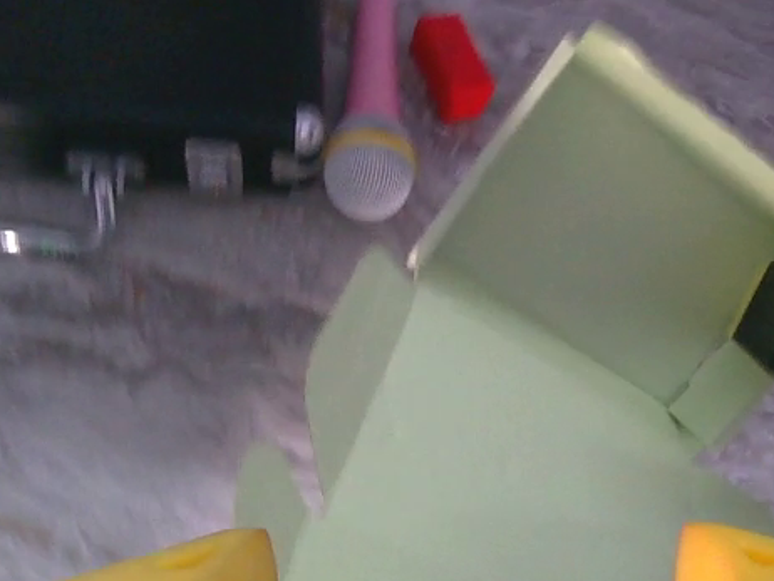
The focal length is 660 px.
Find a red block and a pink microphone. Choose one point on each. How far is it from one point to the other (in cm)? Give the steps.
Red block: pixel (451, 67), depth ≈ 40.4 cm
Pink microphone: pixel (367, 97), depth ≈ 37.1 cm
Gap in the image plane ≈ 5.5 cm
Depth gap = 40.4 - 37.1 = 3.3 cm
Distance = √(gap in the image plane² + depth gap²) = √(5.5² + 3.3²) = 6.4 cm
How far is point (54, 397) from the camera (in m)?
0.303
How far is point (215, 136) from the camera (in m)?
0.311
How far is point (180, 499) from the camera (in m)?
0.303
